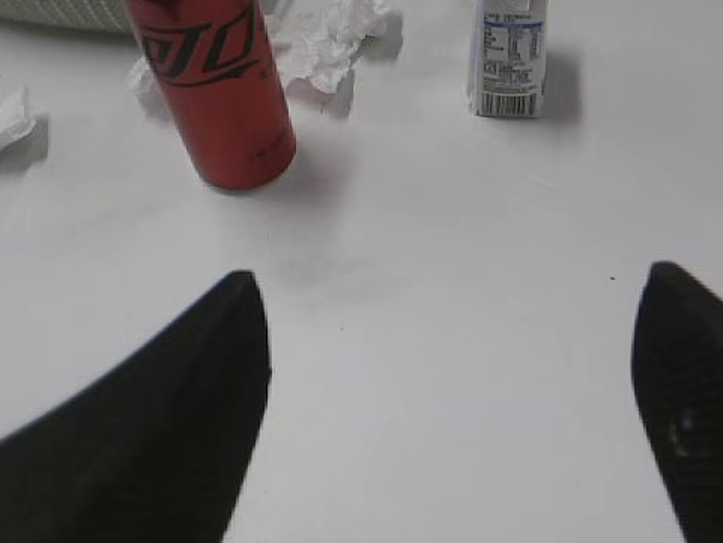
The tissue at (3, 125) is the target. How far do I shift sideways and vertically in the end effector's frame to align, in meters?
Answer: Go 0.24 m to the left and 0.07 m down.
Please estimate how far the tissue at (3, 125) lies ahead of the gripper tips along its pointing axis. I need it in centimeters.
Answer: About 28 cm.
